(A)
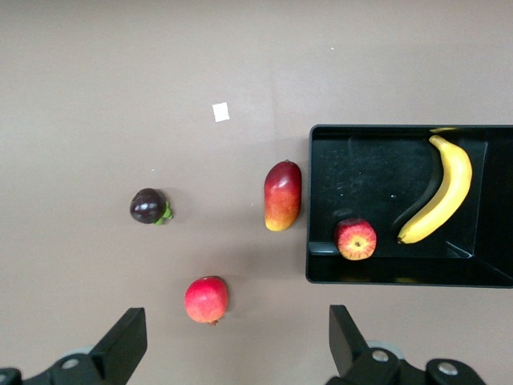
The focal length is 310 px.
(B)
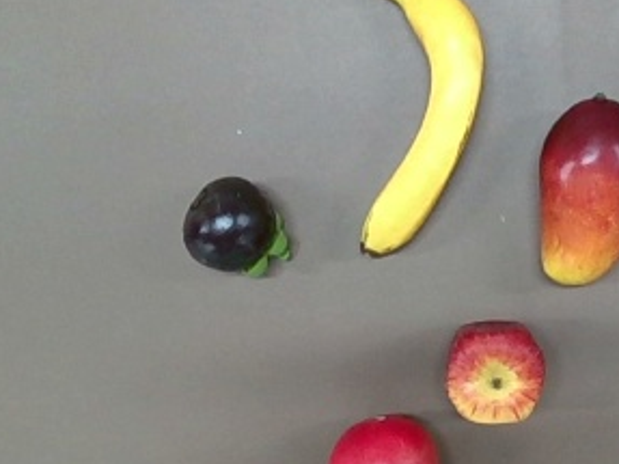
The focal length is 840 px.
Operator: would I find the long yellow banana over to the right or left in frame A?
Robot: Right
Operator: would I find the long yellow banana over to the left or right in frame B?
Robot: Right
